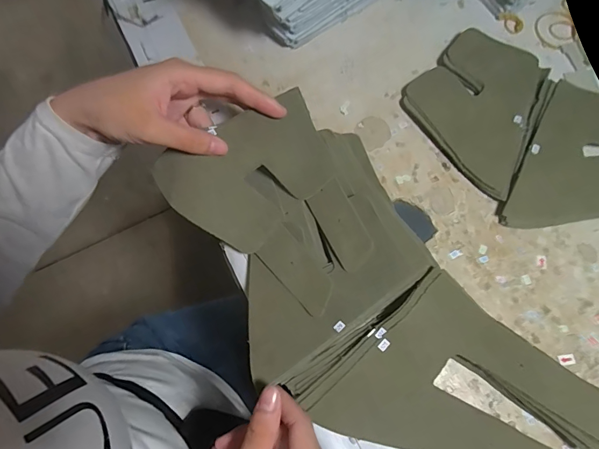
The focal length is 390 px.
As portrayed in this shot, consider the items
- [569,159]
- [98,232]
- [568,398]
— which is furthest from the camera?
[98,232]

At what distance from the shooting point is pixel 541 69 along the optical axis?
354 millimetres

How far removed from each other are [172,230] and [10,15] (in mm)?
1290

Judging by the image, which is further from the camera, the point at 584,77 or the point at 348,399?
the point at 584,77

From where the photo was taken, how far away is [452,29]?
1.244 ft

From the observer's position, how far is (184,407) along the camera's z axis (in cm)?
35.1

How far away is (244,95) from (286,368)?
19.5 centimetres

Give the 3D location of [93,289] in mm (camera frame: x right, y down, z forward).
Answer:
(-614, 195, 1161)

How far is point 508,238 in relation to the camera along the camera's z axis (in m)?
0.316

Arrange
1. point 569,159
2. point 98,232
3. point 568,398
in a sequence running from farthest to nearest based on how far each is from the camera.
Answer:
point 98,232 > point 569,159 > point 568,398

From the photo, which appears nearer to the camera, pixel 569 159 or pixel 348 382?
pixel 348 382

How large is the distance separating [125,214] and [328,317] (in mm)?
1114

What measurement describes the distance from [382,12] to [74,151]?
1.015 feet

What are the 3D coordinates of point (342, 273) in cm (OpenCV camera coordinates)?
(3.2, 3.7, 29.3)

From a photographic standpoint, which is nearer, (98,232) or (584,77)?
(584,77)

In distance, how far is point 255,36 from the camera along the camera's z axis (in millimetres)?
382

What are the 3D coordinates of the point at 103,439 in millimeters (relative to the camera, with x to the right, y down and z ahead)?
(-97, 107, 193)

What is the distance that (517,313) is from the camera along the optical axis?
0.299 meters

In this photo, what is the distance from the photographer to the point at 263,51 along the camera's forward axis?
14.95 inches

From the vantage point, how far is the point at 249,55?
0.379 m

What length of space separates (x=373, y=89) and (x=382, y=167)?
80mm

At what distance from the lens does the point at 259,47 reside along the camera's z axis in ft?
1.248
